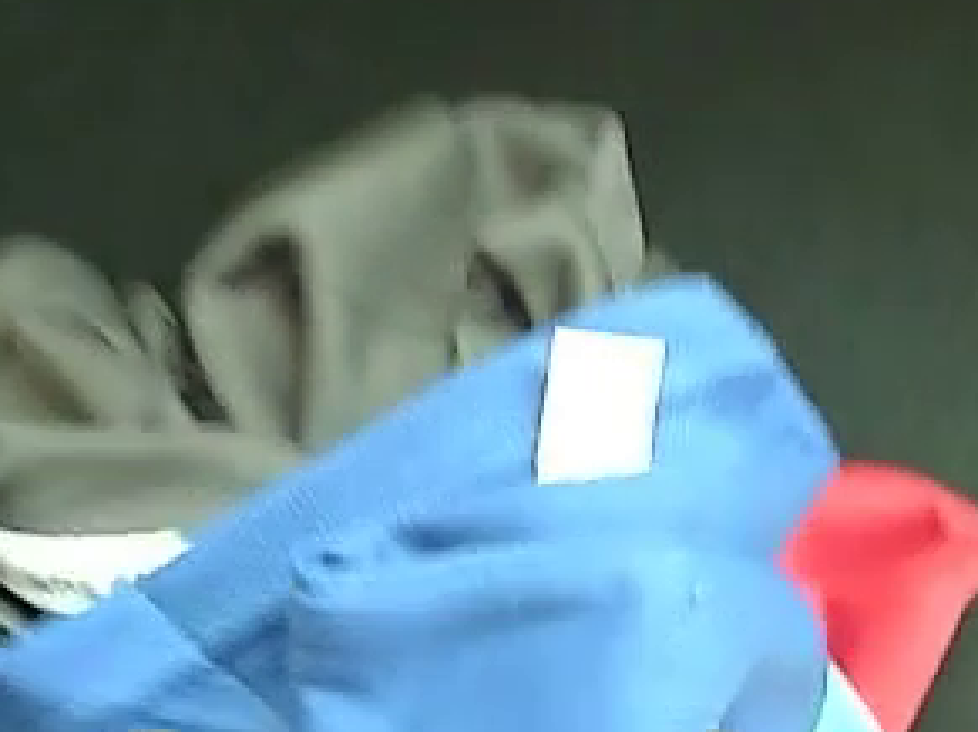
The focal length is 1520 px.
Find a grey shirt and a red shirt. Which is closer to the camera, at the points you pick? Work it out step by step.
Grey shirt: at (273, 324), depth ~ 36.4 cm
Red shirt: at (888, 579), depth ~ 30.6 cm
Depths: 30.6 < 36.4
Answer: red shirt
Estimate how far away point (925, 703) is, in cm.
30.0
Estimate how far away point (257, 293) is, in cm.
36.7
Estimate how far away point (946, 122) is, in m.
0.330
